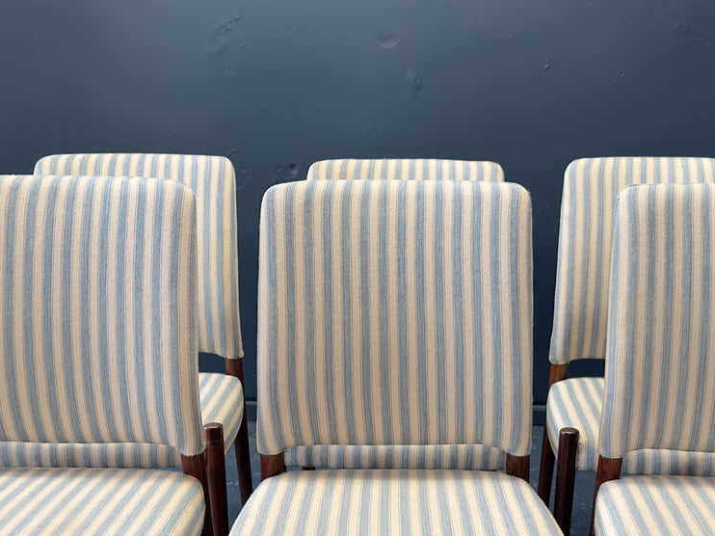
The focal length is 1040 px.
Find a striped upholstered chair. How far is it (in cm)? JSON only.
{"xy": [594, 326], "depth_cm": 208.6}
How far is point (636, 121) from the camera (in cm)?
289.6
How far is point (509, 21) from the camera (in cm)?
282.4
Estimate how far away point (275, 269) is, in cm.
155.2
